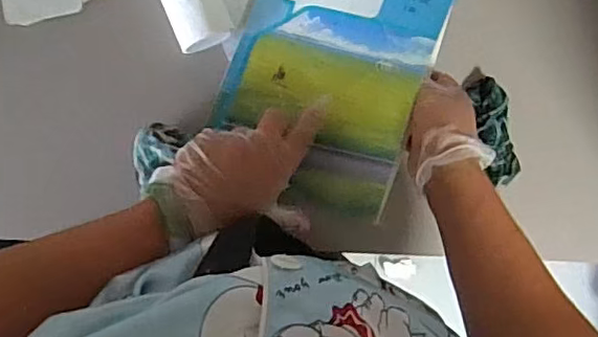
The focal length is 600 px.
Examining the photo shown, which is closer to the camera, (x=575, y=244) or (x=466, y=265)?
(x=466, y=265)

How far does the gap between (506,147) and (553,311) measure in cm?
20.7

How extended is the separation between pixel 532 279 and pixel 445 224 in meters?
0.077

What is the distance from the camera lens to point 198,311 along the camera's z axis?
0.935 feet

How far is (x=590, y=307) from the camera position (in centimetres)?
144.6

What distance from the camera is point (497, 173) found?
0.571m

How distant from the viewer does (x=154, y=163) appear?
50.8 centimetres

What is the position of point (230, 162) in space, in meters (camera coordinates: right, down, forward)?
(-0.051, -0.006, 0.457)

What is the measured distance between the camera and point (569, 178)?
0.694 metres

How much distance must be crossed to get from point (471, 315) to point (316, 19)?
0.290 m

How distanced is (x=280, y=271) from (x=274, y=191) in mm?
174

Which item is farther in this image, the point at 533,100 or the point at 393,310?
the point at 533,100

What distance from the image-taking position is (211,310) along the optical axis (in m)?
0.285

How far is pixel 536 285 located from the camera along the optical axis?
0.419 meters

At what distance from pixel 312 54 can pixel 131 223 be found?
0.228m

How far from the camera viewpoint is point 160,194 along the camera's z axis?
1.456ft

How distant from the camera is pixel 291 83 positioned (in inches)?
21.49

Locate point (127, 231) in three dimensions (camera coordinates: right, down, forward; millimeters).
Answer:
(-113, 41, 407)

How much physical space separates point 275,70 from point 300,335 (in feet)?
1.051

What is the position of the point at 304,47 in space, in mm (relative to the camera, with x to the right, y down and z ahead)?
(5, -113, 546)

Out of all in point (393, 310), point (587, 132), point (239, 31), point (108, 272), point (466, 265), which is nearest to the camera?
point (393, 310)

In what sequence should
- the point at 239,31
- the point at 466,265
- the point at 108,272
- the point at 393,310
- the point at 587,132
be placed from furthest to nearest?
the point at 587,132 > the point at 239,31 > the point at 466,265 > the point at 108,272 > the point at 393,310

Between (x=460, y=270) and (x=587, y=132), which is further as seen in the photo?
(x=587, y=132)
